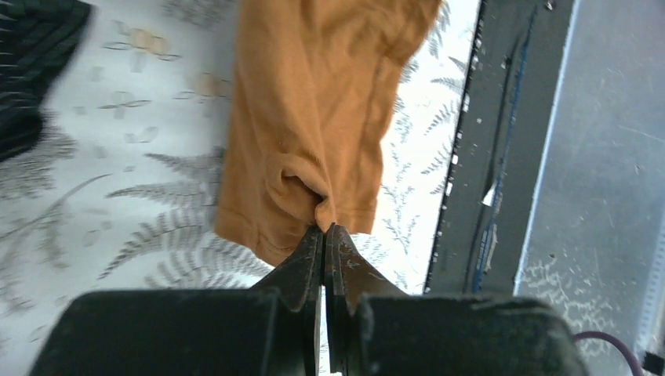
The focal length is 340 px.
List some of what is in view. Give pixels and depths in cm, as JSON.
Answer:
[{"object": "crumpled black garment", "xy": [31, 63], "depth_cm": 14.5}]

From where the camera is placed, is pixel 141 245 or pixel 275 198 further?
pixel 141 245

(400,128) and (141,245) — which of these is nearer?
(141,245)

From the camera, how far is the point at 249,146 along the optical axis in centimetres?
17.3

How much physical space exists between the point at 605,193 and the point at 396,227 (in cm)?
32.6

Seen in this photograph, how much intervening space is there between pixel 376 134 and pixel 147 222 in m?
0.152

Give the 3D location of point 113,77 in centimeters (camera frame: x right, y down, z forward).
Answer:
(-11.0, -5.7, 16.7)

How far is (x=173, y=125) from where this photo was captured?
182mm

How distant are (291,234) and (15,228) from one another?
0.424 feet

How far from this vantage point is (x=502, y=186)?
31.6 cm

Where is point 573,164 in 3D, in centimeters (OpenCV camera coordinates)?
(26.5, -3.0, 36.9)

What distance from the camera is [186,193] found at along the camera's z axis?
18.9 centimetres

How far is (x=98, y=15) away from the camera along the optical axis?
161 millimetres

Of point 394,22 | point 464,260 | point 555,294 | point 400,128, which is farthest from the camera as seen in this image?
point 555,294

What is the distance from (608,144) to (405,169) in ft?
1.020

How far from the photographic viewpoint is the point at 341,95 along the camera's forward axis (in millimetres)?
221

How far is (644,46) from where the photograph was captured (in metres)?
0.414

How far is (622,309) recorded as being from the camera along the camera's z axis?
18.78 inches
